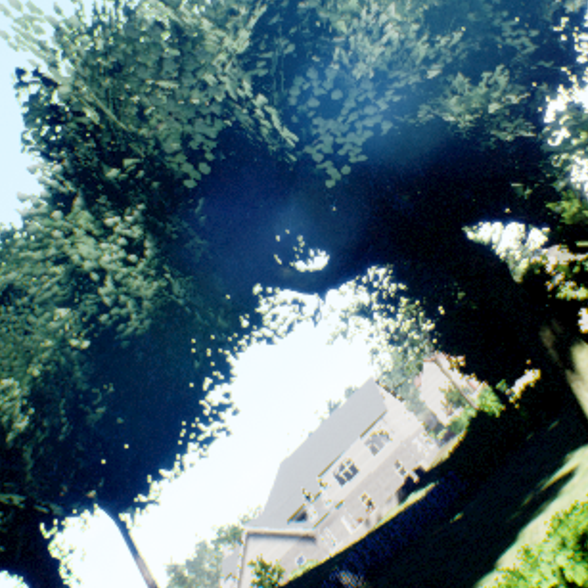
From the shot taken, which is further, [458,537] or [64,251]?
[458,537]

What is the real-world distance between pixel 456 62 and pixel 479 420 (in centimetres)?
3999

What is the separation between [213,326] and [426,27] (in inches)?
443

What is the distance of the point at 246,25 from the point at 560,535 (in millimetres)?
12346

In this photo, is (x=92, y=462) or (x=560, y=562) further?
(x=92, y=462)

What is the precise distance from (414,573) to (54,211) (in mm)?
19649

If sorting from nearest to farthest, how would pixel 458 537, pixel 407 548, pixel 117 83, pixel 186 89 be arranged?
pixel 186 89 → pixel 117 83 → pixel 458 537 → pixel 407 548

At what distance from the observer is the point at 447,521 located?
107 ft

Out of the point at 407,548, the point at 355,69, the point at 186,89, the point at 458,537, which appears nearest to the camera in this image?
the point at 186,89

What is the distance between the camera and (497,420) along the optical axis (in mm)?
37395

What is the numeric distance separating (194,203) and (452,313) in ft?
102

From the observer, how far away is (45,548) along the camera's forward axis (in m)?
39.6

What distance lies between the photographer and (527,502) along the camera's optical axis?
22655 millimetres

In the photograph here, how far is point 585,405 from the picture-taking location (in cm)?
2158

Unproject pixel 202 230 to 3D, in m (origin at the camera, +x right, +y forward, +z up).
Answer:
(-3.27, 22.20, 2.43)

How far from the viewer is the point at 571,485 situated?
19.6 metres

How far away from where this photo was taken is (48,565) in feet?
128

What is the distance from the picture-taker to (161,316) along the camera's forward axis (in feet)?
68.3

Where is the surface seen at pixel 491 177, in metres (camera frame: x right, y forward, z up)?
(7.01, 20.99, 4.21)

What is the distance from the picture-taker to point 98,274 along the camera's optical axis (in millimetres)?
19378

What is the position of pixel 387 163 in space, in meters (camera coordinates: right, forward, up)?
(3.49, 22.11, 4.92)

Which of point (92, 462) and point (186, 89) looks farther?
point (92, 462)

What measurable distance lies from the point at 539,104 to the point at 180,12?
16.8 metres
